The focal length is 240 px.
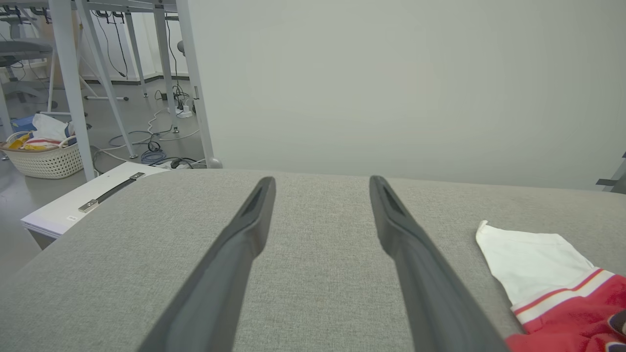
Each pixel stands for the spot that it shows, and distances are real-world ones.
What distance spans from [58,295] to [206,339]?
0.31 m

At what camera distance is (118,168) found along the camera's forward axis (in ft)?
2.60

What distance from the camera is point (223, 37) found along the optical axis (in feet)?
1.80

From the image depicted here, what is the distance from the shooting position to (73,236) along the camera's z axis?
303 millimetres

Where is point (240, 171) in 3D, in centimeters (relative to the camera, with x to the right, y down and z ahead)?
(-14.1, 0.8, 46.6)

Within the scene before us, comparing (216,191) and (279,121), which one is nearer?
(216,191)

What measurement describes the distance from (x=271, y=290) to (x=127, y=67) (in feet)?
8.98

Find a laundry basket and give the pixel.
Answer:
(44, 157)

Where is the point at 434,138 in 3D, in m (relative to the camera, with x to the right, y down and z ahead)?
(0.319, -0.077, 0.619)

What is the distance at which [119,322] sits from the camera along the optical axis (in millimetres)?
205

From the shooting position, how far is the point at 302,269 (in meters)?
0.26

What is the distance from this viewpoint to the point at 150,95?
2187mm

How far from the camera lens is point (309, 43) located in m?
0.54

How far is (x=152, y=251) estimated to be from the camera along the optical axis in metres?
0.27

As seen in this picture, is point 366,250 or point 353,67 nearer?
point 366,250

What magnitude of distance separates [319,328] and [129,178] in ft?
2.60

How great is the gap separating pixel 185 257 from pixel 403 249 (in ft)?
0.89

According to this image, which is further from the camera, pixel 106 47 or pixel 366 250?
pixel 106 47
